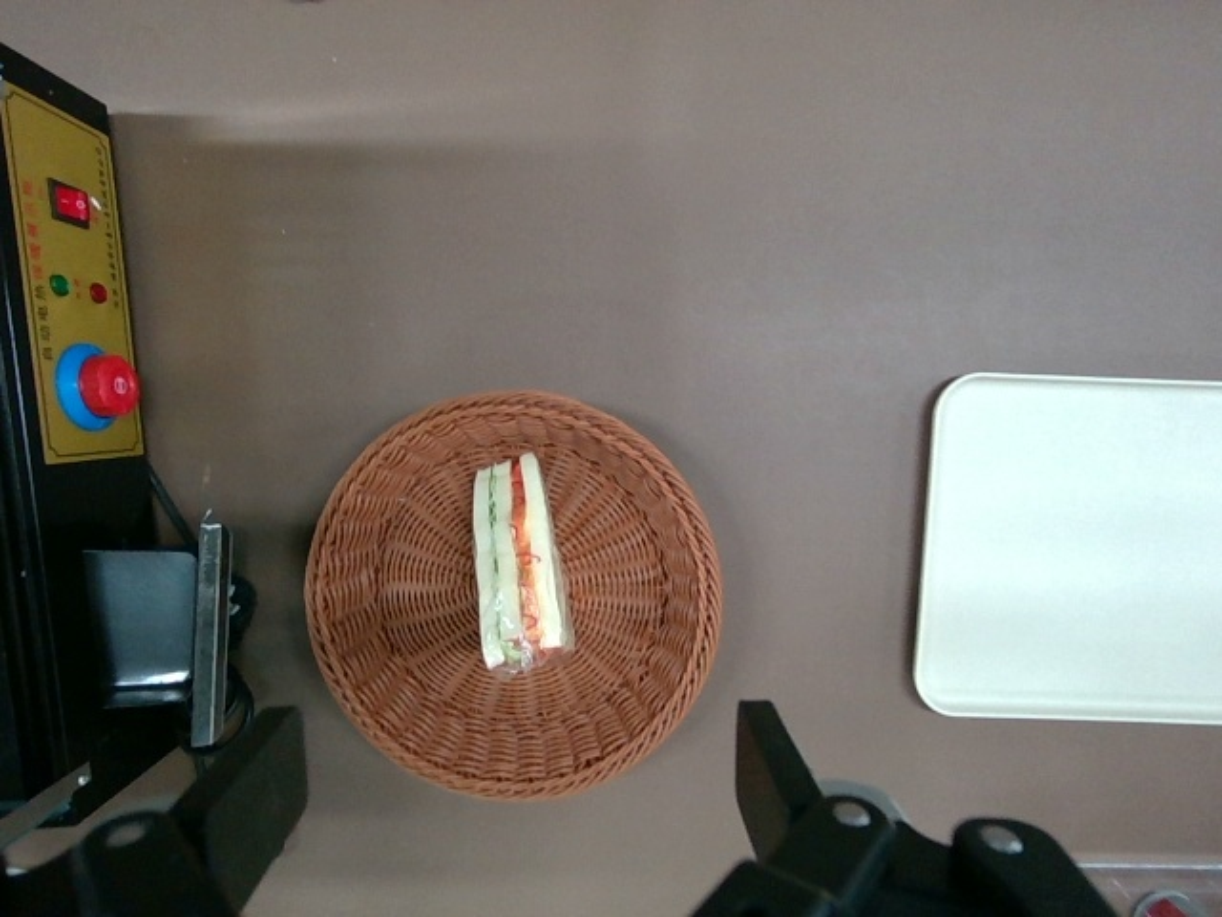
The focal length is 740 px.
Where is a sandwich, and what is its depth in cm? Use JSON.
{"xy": [520, 560], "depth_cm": 47.6}
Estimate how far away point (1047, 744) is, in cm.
58.1
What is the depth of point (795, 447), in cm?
56.5
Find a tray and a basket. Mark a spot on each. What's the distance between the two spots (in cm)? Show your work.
Tray: pixel (1072, 545), depth ≈ 56.6 cm
Basket: pixel (390, 572), depth ≈ 56.5 cm
Gap across the image ≈ 52.4 cm
Depth gap = 56.6 − 56.5 = 0.1 cm
Distance = √(gap across the image² + depth gap²) = √(52.4² + 0.1²) = 52.4 cm
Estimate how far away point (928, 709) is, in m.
0.579
